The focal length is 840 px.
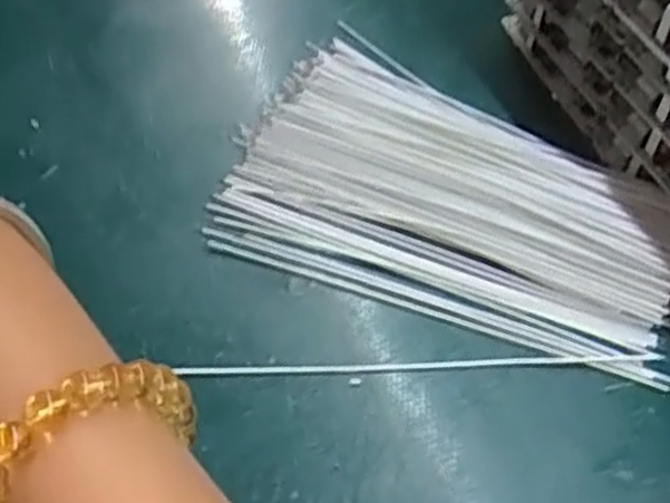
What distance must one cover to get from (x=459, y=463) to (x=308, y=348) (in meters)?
0.053

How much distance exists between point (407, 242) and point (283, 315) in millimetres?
46

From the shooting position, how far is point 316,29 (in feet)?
1.080

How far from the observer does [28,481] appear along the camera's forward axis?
15.2 cm

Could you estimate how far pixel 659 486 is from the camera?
0.217 metres

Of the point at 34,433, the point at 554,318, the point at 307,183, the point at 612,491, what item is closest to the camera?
the point at 34,433

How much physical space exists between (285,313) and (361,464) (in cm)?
5.1

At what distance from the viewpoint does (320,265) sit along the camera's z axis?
0.261 m

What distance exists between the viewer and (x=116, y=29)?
0.330m

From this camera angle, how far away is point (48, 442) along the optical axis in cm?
15.3

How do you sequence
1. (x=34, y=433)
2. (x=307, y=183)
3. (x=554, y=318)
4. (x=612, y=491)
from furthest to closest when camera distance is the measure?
1. (x=307, y=183)
2. (x=554, y=318)
3. (x=612, y=491)
4. (x=34, y=433)

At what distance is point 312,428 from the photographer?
227 millimetres

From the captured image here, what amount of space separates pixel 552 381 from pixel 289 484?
79mm

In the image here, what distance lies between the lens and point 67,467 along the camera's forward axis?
15.3 centimetres

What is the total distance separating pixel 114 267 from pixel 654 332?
16.2cm

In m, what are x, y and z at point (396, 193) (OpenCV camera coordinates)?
(0.020, -0.019, 0.271)

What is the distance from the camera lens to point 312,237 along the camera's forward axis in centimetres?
26.5

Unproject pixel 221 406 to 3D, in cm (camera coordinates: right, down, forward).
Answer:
(-3.1, 4.2, 23.0)

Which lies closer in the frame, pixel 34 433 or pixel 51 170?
pixel 34 433

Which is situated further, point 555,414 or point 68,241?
point 68,241

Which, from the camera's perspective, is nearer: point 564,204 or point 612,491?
point 612,491

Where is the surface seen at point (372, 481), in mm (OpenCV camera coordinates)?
(10, 60, 218)
